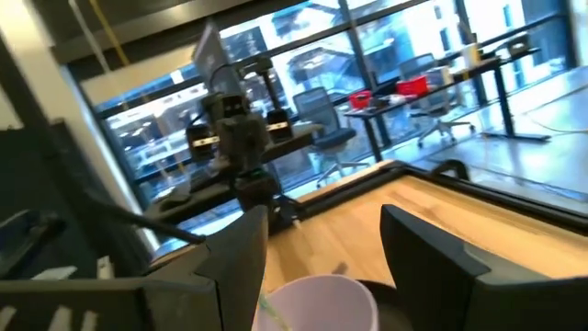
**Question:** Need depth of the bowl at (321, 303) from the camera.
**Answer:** Estimated at 35.0 centimeters.

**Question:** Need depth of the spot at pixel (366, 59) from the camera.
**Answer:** Estimated at 390.1 centimeters.

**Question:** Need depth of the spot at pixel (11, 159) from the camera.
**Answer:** Estimated at 275.3 centimeters.

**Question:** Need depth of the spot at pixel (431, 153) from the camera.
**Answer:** Estimated at 357.8 centimeters.

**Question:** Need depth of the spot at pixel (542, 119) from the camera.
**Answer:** Estimated at 325.2 centimeters.

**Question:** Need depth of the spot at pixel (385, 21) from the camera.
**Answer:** Estimated at 385.4 centimeters.

